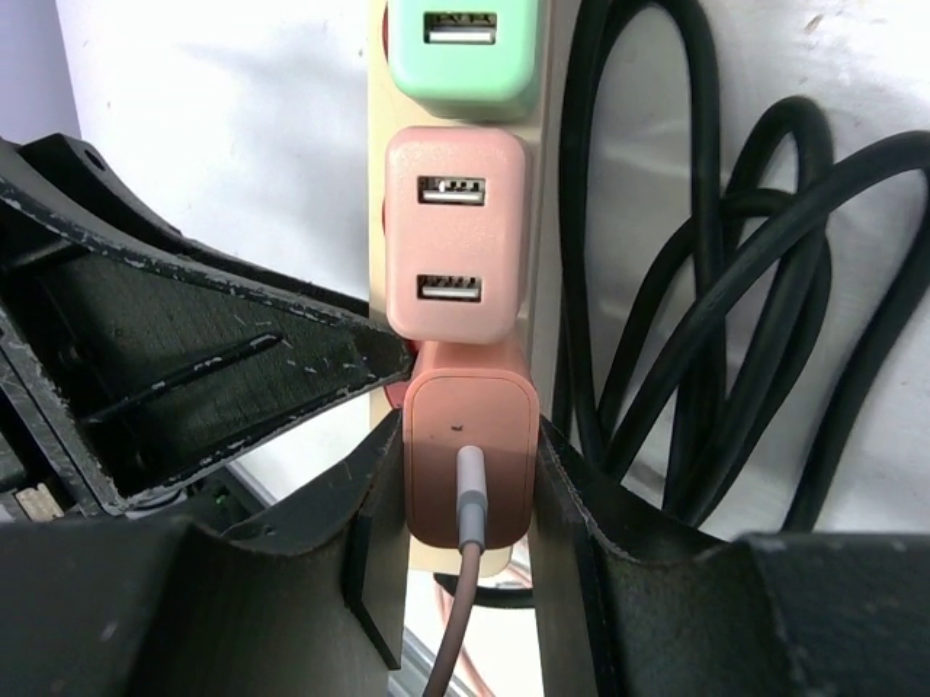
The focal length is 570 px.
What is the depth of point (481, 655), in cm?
28.5
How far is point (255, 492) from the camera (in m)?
0.419
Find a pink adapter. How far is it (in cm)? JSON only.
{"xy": [457, 180], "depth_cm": 10.6}
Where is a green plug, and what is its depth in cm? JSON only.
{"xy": [462, 57], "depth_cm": 9.9}
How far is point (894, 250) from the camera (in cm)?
12.8
